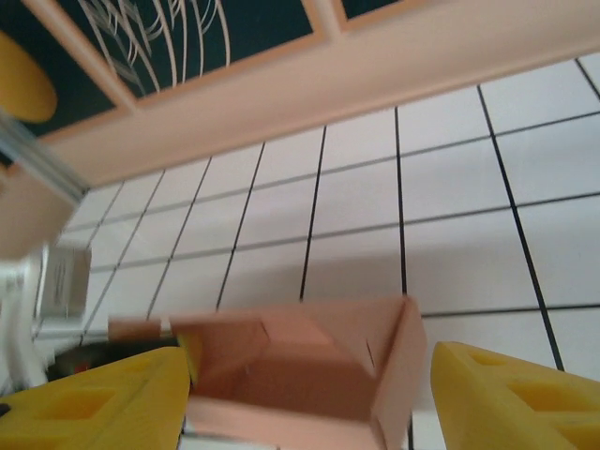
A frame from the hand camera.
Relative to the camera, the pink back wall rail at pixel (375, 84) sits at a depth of 50.3 centimeters.
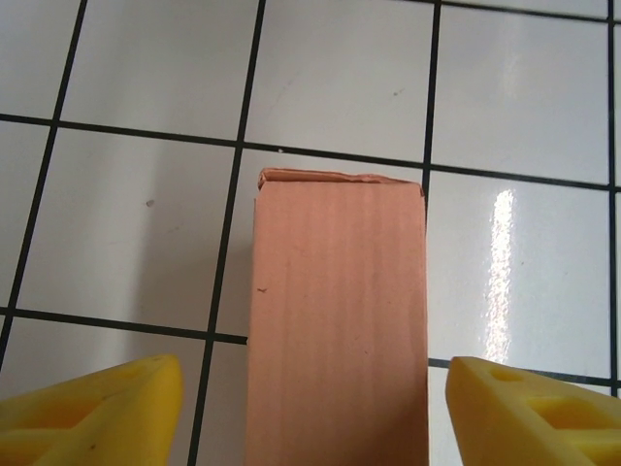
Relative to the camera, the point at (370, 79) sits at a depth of 21.1 centimeters.
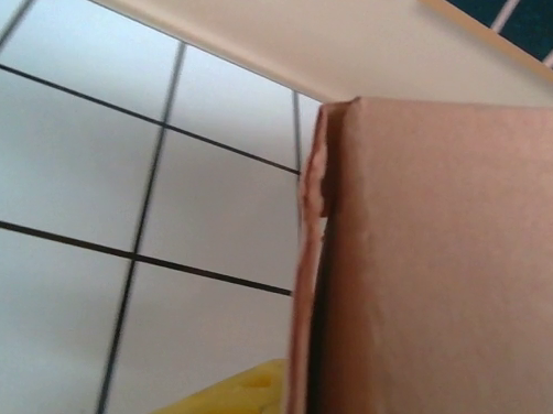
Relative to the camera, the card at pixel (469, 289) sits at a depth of 5.7 centimeters.
